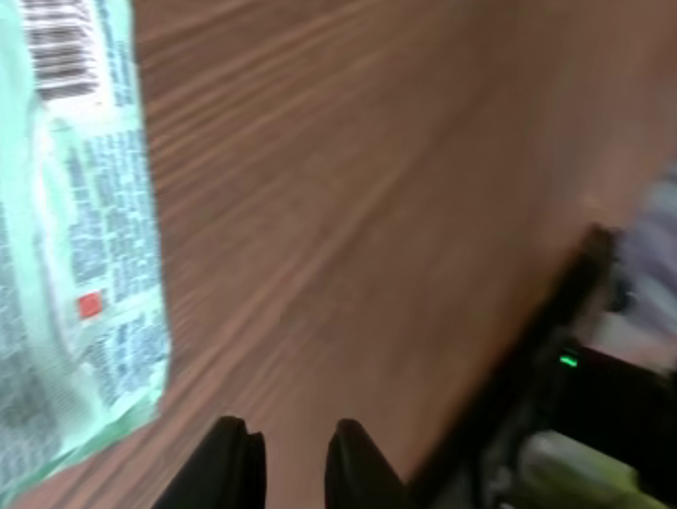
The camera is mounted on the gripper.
Range to point column 327, row 372? (in cm)
26.2 centimetres.
Tell me which of point column 457, row 508 and point column 101, row 194 sits nearer to the lens.
Point column 101, row 194.
Which object lies further away from the lens, point column 403, row 333 or point column 485, row 478?
Point column 485, row 478.
Who's farther from the camera here, point column 457, row 117 or point column 592, row 268?
Point column 592, row 268.
Measure how far point column 327, row 372 and point column 457, row 508 are from each other. (in cm)
17.0 centimetres.
dist point column 592, row 268 to point column 485, row 478? (in cm)
19.2 centimetres.
Length of the straight line joining point column 101, row 194 and point column 457, row 117? (in cm)
19.9 centimetres.
